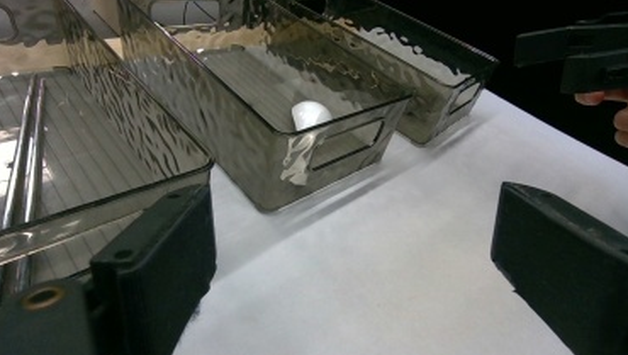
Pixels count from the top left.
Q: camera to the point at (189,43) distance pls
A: 43.7 cm.
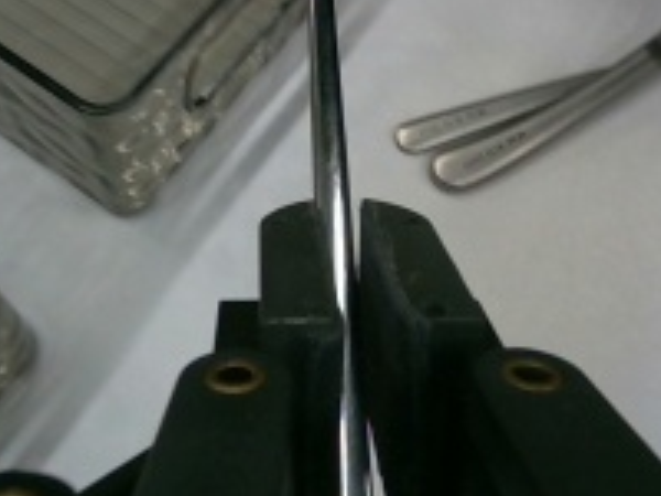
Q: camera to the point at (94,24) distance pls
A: 27.7 cm.
